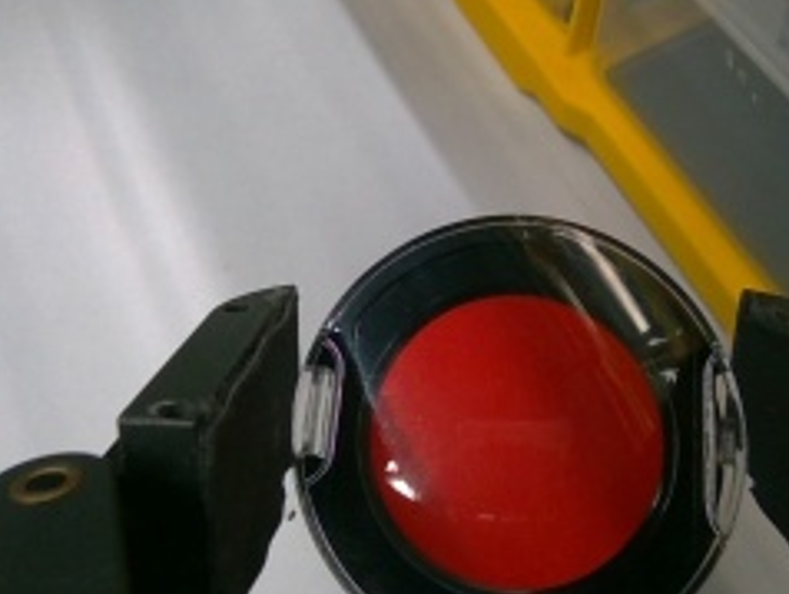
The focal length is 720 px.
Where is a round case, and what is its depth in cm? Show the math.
Location: (512, 439)
Edges: (296, 443), (744, 443)
Size in pixels = 744 - 296 = 448 px
Real size: about 5.1 cm
Depth = focal length * real size / size in pixels = 720 * 5.1 / 448 = 8.2 cm
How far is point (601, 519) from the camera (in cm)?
8.0
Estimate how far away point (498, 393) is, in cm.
8.5
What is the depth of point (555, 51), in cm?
23.6
